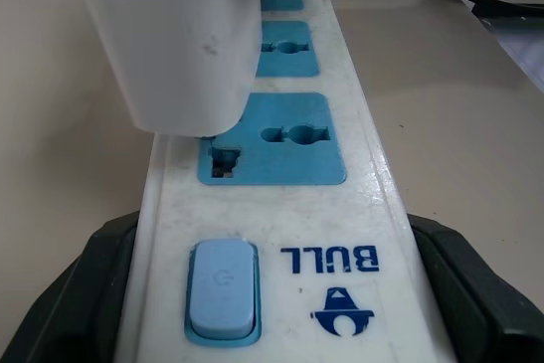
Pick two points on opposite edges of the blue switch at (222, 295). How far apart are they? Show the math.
Actual span ≈ 1.8 cm
Edges: (222, 239), (222, 345)
Span in the image = 345 - 239 = 106 px
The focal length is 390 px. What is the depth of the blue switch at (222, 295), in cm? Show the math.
Distance from the camera = focal length * actual span / span in the image = 390 * 1.8 / 106 = 6.6 cm
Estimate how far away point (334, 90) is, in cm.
10.0
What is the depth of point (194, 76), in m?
0.06
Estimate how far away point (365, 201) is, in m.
0.08
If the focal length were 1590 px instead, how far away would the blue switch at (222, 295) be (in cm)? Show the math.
Distance from the camera = focal length * actual span / span in the image = 1590 * 1.8 / 106 = 27.0 cm
